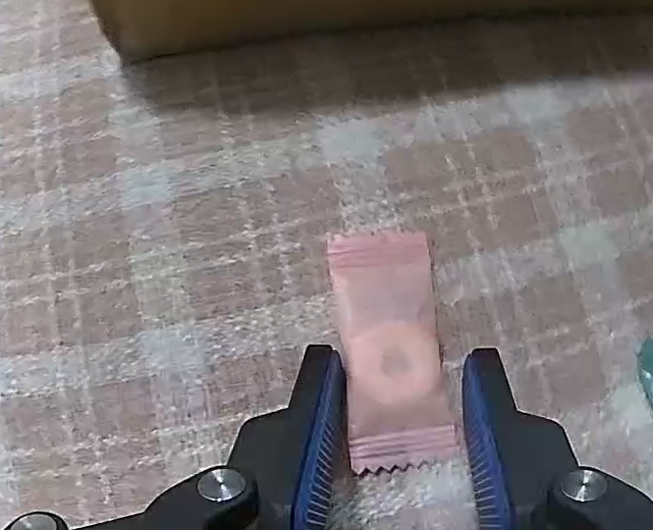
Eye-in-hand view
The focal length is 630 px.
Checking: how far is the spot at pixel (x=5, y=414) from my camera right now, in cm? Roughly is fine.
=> Roughly 12cm from the viewpoint.
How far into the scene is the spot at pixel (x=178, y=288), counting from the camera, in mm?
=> The spot at pixel (x=178, y=288) sits about 133mm away.
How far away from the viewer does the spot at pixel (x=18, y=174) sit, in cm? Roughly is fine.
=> Maybe 14cm.
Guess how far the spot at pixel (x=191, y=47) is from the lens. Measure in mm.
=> Estimated at 147mm.
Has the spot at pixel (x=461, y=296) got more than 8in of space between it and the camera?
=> no
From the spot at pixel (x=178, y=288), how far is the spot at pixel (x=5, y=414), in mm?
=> Estimated: 50mm.
